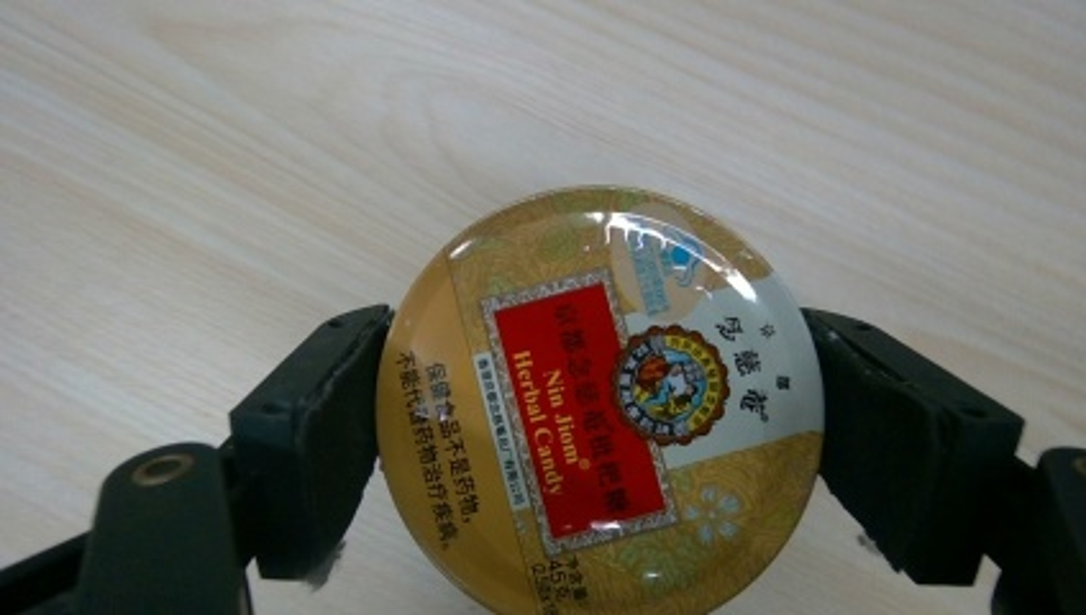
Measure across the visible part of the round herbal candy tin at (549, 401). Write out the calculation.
True span ~ 6.3 cm
Opposite edges: (377, 401), (820, 401)
Span in pixels = 820 - 377 = 443 px
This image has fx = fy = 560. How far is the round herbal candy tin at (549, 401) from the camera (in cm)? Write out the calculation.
Depth = focal length * true span / span in pixels = 560 * 6.3 / 443 = 8.0 cm
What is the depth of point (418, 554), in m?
0.148
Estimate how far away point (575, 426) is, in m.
0.078
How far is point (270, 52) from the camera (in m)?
0.169
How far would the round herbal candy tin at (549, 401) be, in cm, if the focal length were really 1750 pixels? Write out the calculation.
Depth = focal length * true span / span in pixels = 1750 * 6.3 / 443 = 24.9 cm
